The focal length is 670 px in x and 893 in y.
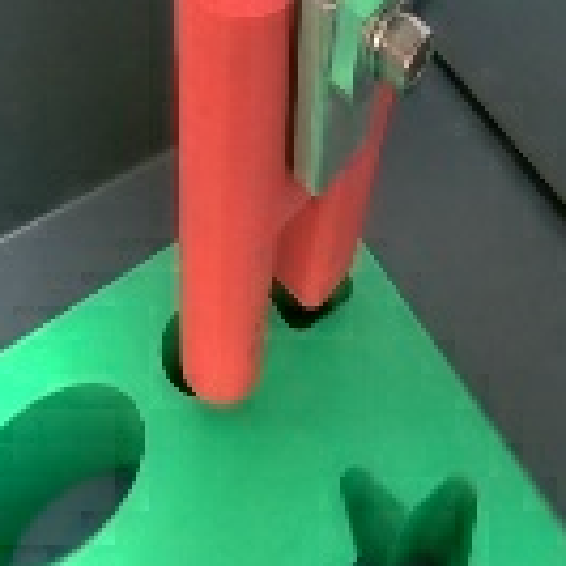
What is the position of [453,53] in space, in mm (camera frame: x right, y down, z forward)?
(87, -89, 342)

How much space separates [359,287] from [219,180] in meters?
0.104

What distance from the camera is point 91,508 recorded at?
235 millimetres

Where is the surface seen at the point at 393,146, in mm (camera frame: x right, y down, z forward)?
(53, -50, 324)

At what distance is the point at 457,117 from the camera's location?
33.6cm

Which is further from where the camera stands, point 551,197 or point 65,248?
point 551,197

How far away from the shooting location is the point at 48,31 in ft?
0.845

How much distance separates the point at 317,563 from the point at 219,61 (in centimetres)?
11.4

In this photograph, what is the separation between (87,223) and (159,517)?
5.34 inches

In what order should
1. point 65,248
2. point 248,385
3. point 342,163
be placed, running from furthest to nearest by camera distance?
point 65,248
point 248,385
point 342,163

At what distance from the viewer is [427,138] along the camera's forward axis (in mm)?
327

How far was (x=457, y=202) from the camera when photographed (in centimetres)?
31.0

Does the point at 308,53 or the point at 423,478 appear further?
the point at 423,478

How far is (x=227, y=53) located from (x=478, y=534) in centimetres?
13.1

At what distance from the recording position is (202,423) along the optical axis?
0.654 ft

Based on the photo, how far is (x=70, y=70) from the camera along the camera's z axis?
0.883 feet

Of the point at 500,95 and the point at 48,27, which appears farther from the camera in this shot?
the point at 500,95

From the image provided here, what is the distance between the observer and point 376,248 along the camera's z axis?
29.5cm

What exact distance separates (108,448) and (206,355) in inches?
3.17

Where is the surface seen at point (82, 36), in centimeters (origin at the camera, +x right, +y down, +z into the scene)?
(-8.3, -7.7, 26.6)

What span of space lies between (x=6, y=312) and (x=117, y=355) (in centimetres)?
8.7

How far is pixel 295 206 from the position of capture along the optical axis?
145 mm

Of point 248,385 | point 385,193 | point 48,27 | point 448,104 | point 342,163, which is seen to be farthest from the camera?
point 448,104
